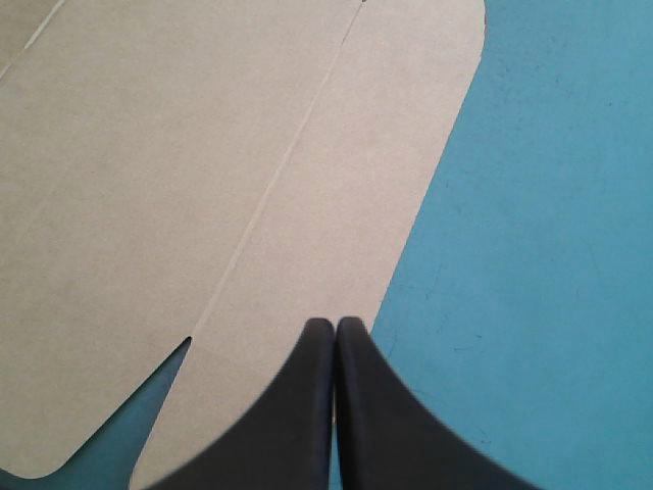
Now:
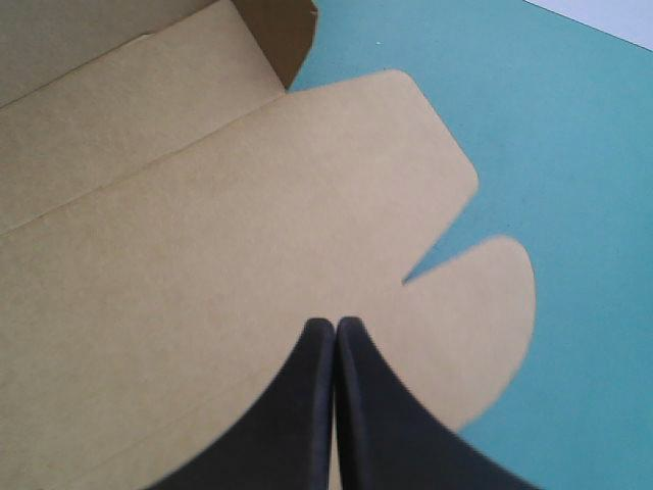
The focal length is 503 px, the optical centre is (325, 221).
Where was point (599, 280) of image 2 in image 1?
out of view
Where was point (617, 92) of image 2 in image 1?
out of view
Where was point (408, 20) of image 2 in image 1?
out of view
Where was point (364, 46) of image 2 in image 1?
out of view
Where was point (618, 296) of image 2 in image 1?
out of view
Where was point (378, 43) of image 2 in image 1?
out of view
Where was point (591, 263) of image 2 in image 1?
out of view
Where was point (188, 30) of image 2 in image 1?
out of view
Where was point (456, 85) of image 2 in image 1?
out of view
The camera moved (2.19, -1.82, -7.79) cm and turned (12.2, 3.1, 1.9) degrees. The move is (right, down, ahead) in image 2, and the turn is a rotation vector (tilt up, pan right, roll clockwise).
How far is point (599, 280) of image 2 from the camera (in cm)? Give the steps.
Same point in image 1: out of view, so can't triangulate
Estimated depth: about 49.8 cm
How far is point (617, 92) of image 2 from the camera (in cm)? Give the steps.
Same point in image 1: out of view, so can't triangulate
Estimated depth: about 62.9 cm
